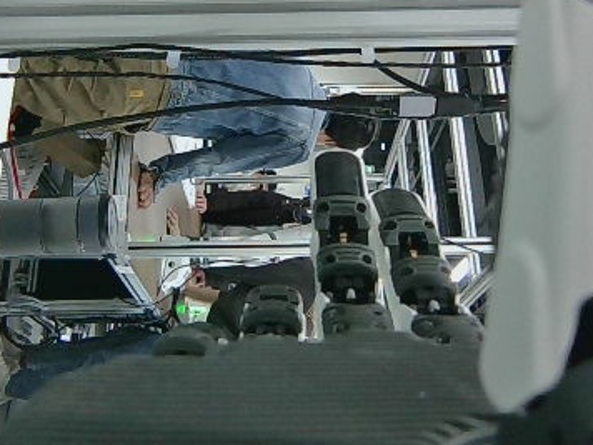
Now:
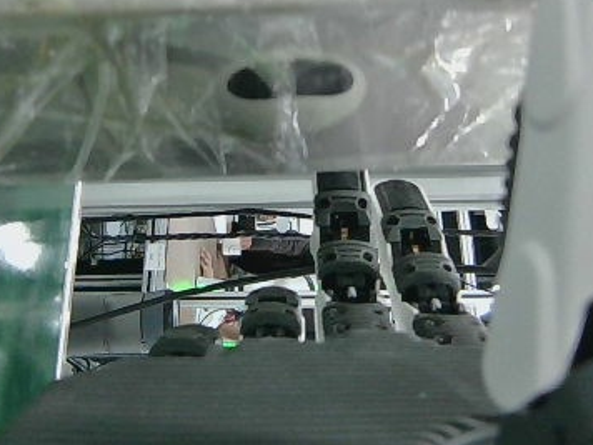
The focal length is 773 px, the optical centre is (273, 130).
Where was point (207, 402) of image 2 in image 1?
on the gripper
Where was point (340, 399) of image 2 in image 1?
on the gripper
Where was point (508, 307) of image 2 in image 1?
on the gripper
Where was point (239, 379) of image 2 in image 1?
on the gripper
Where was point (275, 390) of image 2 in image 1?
on the gripper
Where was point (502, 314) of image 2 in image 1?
on the gripper
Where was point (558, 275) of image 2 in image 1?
on the gripper
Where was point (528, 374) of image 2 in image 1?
on the gripper
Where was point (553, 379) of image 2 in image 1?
on the gripper
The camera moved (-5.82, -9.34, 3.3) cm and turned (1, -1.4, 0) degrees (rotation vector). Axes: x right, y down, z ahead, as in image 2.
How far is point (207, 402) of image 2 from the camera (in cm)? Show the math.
In image 1: it moves with the camera, so can't triangulate
Depth by eye ≈ 8.6 cm
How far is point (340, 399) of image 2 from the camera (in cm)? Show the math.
In image 1: it moves with the camera, so can't triangulate
Depth by eye ≈ 8.6 cm
